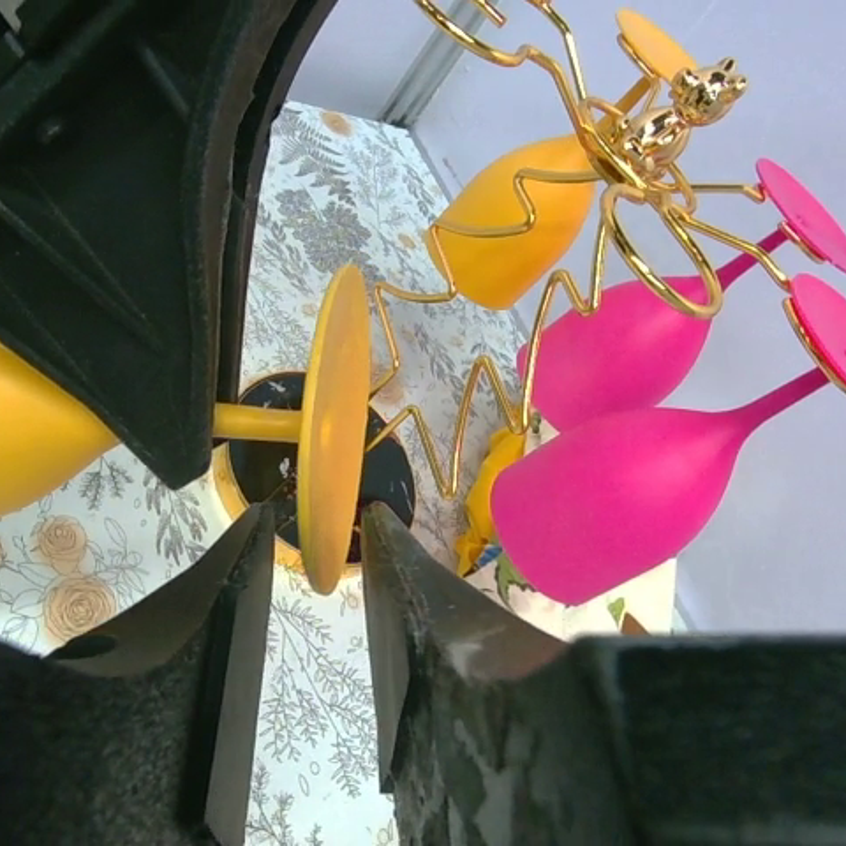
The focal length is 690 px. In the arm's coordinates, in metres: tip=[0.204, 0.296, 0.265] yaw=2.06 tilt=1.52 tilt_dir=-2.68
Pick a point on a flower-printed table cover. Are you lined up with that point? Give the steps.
Flower-printed table cover: at (30, 577)
Going straight down, the gripper lands at: (318, 517)
Gap right in the picture ≈ -0.036 m
Gap up in the picture ≈ 0.080 m, after correcting for the viewing angle (in raw pixels, the point is below the landing spot)
Picture right, in the arm's axes = (cos(yaw), sin(yaw)) = (cos(2.06), sin(2.06)) = (-0.470, 0.883)
Picture up, in the arm's axes = (-sin(yaw), cos(yaw)) = (-0.883, -0.470)
Move = gap right × picture right + gap up × picture up = -0.036 × (-0.470, 0.883) + 0.080 × (-0.883, -0.470) = (-0.054, -0.069) m
Goal = tip + move = (0.204, 0.296) + (-0.054, -0.069) = (0.150, 0.227) m
Length of the move = √((-0.054)² + (-0.069)²) = 0.088 m
Lined up (within 0.02 m)? 0.088 ≥ 0.02, so no
